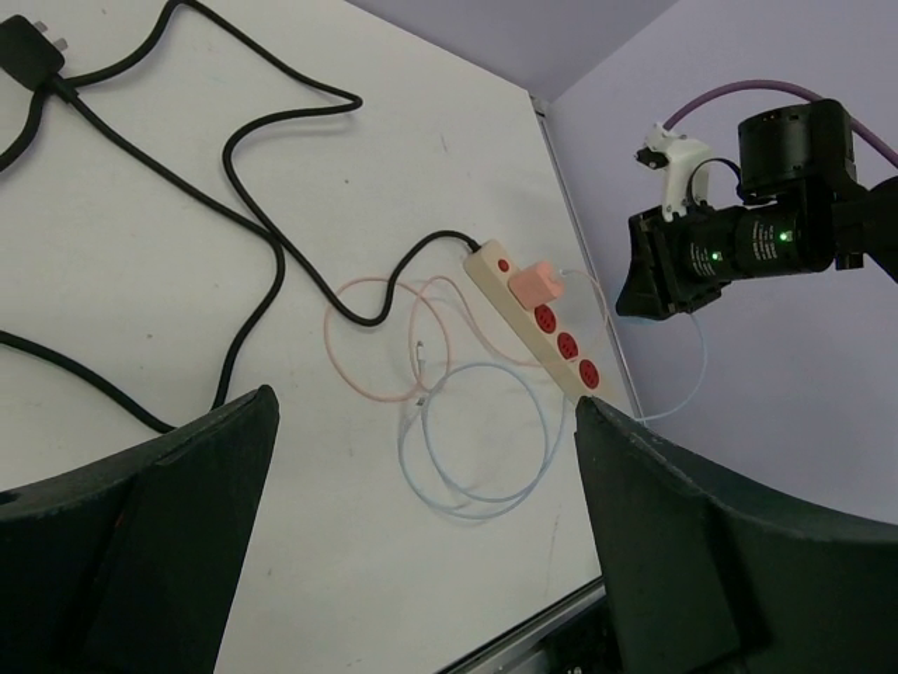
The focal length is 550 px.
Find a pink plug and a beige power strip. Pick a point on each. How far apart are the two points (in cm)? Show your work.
Pink plug: pixel (535, 284), depth ≈ 59.0 cm
Beige power strip: pixel (491, 267), depth ≈ 60.4 cm
Gap in the image plane ≈ 5.0 cm
Depth gap = 60.4 − 59.0 = 1.4 cm
Total distance = √(gap in the image plane² + depth gap²) = √(5.0² + 1.4²) = 5.2 cm
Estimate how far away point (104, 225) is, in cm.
37.2
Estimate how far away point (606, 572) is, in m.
0.121
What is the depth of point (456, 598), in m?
0.463
